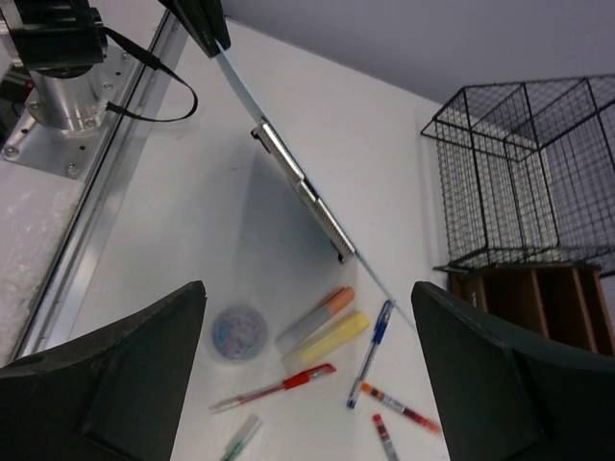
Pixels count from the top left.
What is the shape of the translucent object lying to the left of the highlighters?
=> The translucent object is round.
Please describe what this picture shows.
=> The picture shows a white tabletop with several pens and highlighters, a round translucent object, a black wire basket and a brown compartmented organizer, with dark gripper fingers in the foreground and part of some mechanical equipment at the upper left.
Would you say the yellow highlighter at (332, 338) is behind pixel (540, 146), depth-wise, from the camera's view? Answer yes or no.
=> No
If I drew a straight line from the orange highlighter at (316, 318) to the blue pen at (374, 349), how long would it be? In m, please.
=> 0.087
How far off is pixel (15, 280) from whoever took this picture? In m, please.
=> 0.372
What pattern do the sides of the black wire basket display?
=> The sides of the basket display a grid pattern of crossing wires.
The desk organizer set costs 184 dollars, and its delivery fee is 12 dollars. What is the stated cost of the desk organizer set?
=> 184 dollars
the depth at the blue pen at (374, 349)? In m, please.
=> 0.474
